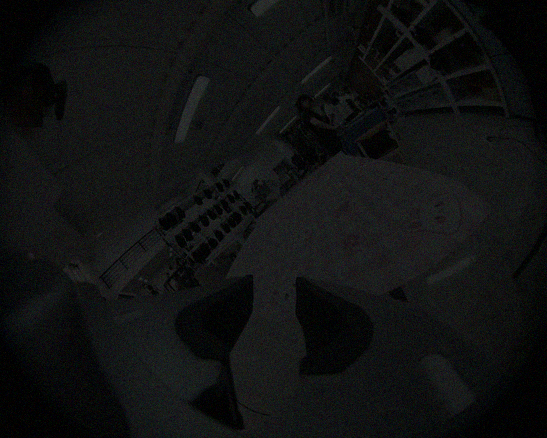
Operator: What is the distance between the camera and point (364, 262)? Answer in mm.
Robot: 165 millimeters
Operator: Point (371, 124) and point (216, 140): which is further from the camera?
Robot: point (216, 140)
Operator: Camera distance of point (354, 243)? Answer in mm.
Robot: 207 millimeters
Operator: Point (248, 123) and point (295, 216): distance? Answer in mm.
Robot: 4320 millimeters
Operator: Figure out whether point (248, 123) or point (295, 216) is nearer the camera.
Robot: point (295, 216)
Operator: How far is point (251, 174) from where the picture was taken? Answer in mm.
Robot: 5358 millimeters
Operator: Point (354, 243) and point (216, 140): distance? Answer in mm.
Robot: 4076 millimeters
